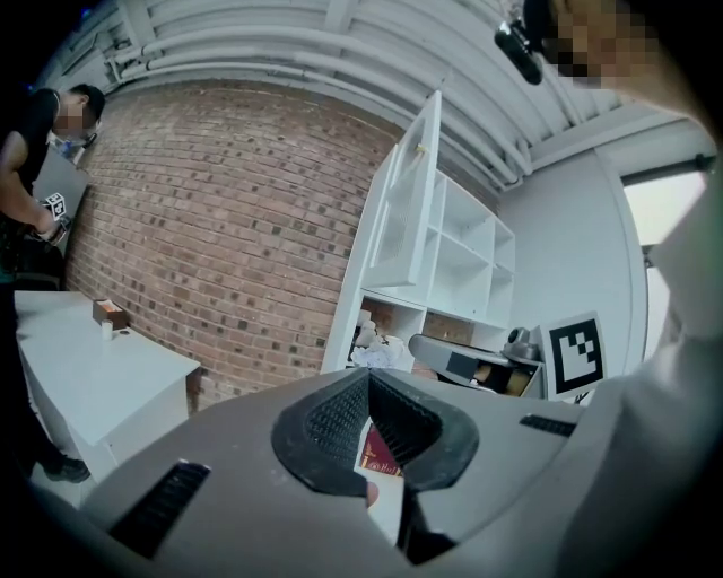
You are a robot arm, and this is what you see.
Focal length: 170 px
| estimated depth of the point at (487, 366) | 0.127 metres. |
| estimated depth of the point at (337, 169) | 0.855 metres. |
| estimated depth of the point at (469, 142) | 0.920 metres. |
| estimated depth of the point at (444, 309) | 0.693 metres. |
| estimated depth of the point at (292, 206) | 0.774 metres. |
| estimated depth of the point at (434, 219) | 0.730 metres. |
